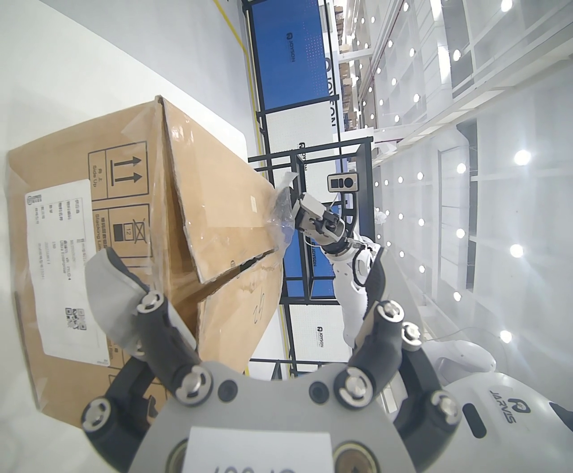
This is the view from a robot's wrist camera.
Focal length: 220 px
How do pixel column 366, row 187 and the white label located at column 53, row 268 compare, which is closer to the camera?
white label located at column 53, row 268
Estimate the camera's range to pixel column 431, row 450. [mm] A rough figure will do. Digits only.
53
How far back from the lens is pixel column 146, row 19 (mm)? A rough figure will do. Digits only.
1105
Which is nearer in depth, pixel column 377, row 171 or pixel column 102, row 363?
pixel column 102, row 363
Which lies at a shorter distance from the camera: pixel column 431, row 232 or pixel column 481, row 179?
pixel column 481, row 179
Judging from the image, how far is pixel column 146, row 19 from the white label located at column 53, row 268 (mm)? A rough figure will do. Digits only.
1708
